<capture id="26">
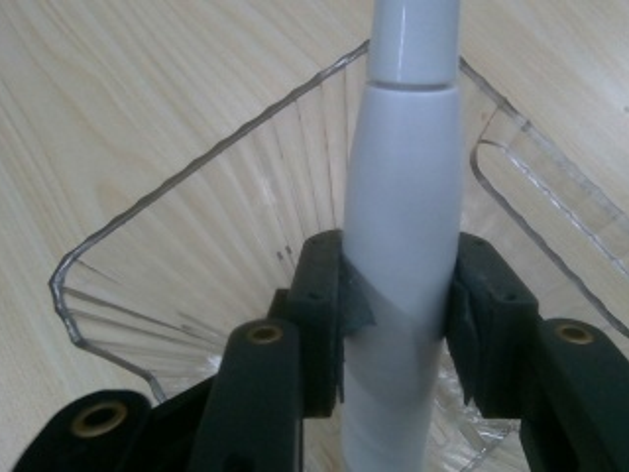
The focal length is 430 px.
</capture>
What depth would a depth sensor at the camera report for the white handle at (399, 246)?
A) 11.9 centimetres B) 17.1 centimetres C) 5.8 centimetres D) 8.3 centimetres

D

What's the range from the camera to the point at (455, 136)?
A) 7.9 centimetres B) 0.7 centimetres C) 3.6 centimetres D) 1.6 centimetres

A

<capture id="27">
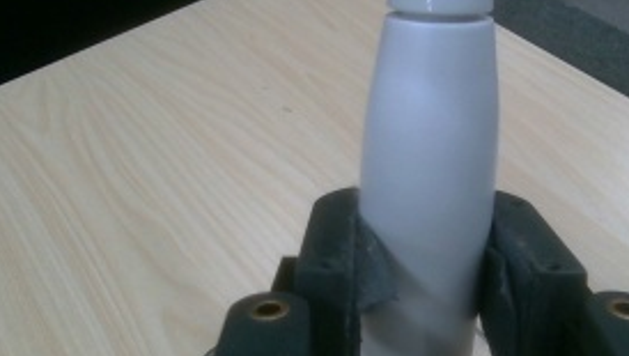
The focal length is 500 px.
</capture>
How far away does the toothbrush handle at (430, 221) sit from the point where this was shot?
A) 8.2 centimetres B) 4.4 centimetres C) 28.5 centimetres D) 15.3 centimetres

A

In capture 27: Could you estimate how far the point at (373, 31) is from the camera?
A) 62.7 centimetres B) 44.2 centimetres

B

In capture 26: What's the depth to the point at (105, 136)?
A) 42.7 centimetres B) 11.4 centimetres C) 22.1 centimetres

C

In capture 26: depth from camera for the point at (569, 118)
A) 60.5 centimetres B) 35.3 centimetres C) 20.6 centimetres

C

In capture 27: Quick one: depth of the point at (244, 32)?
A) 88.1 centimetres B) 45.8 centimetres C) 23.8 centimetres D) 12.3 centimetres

B

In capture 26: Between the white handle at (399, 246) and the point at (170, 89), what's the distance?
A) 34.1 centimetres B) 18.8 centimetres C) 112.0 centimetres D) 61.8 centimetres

B

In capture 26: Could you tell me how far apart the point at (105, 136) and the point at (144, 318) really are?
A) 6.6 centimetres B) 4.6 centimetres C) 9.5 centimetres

C

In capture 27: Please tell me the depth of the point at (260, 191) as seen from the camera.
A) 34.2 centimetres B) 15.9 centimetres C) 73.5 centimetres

A

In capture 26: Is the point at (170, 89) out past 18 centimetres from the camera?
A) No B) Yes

B

